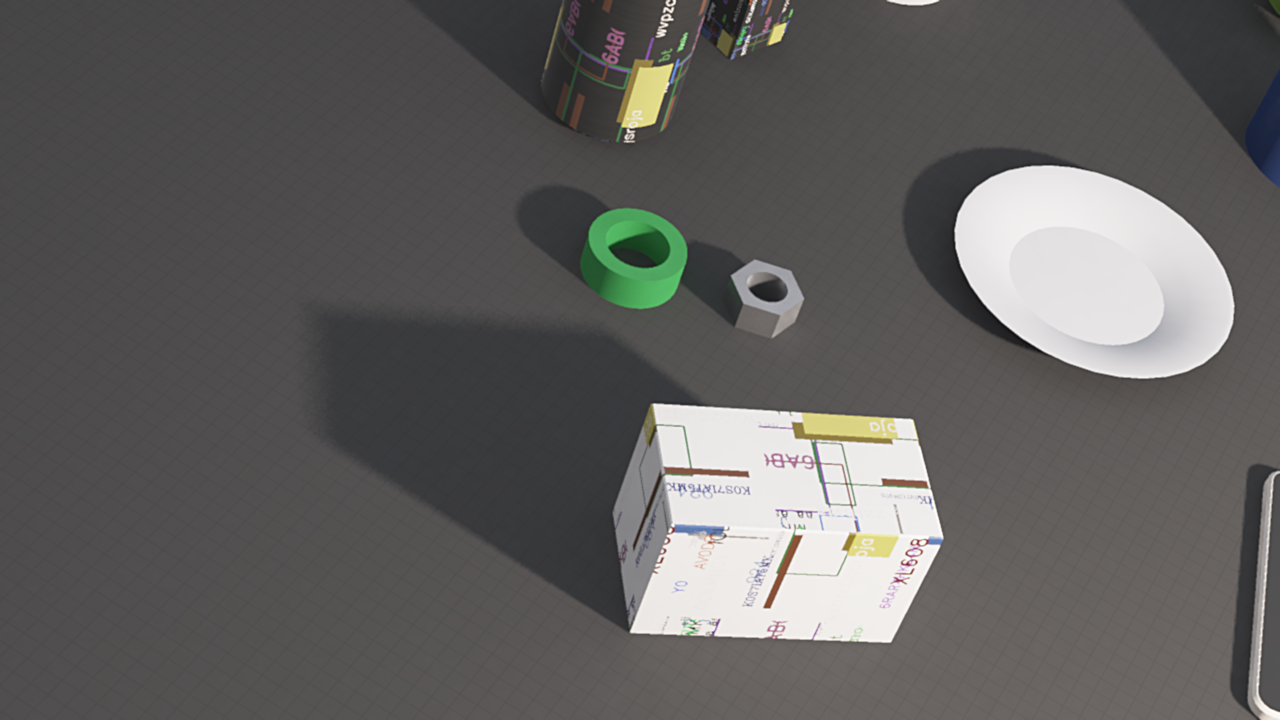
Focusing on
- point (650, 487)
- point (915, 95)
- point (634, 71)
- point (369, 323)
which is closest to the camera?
point (650, 487)

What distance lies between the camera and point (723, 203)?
125.0 cm

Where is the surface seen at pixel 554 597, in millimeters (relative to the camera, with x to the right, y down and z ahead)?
(-37, 102, 1056)

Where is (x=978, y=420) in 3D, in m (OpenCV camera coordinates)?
(0.163, 0.029, 1.188)

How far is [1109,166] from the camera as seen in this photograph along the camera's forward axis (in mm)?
1343

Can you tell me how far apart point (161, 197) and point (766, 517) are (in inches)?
13.57

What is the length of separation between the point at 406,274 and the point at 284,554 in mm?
180

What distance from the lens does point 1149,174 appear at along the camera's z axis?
4.416 feet

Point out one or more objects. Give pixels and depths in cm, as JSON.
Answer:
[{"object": "plate", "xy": [1094, 271], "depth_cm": 127.5}]

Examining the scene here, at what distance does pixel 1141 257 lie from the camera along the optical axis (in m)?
1.290

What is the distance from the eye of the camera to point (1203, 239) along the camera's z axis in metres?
1.293

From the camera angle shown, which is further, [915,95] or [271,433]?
[915,95]

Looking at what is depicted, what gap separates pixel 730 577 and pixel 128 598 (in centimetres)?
24.7

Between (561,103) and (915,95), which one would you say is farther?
(915,95)

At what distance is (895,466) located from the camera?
3.444 ft

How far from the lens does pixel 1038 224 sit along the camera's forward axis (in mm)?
1288

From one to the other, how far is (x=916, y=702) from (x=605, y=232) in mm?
278

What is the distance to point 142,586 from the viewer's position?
1.011 meters
